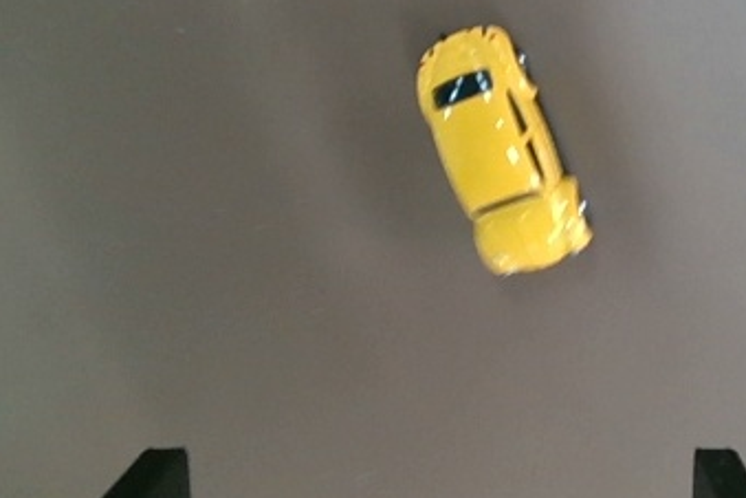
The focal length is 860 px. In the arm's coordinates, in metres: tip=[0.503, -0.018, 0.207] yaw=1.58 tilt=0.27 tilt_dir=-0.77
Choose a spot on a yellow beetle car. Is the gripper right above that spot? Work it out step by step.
Yellow beetle car: pixel (513, 186)
Where the gripper would land: (568, 149)
Error right in the picture ~ -0.018 m
Error up in the picture ~ -0.005 m
Picture right, in the arm's axes = (cos(yaw), sin(yaw)) = (cos(1.58), sin(1.58)) = (-0.009, 1.000)
Picture up, in the arm's axes = (-sin(yaw), cos(yaw)) = (-1.000, -0.009)
Move = error right * picture right + error up * picture up = -0.018 * (-0.009, 1.000) + (-0.005) * (-1.000, -0.009) = (0.005, -0.018) m
New position = tip + move = (0.503, -0.018) + (0.005, -0.018) = (0.508, -0.036) m
Distance to move = sqrt(0.005**2 + (-0.018)**2) = 0.019 m
Lined up (within 0.02 m)? 0.019 < 0.02, so yes
